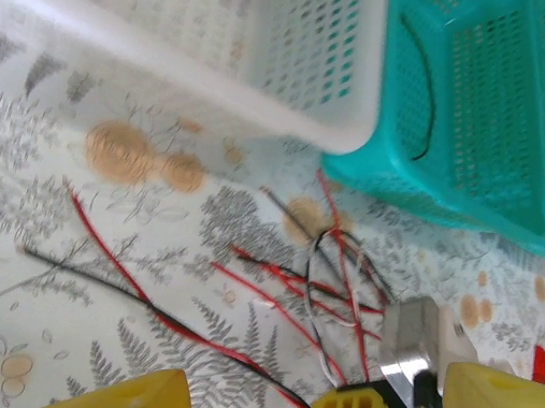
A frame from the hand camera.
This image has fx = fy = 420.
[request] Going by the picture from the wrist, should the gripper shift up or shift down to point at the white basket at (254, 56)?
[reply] Up.
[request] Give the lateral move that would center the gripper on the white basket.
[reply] 1.8 inches to the left.
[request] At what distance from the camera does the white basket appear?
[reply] Around 12.8 inches.
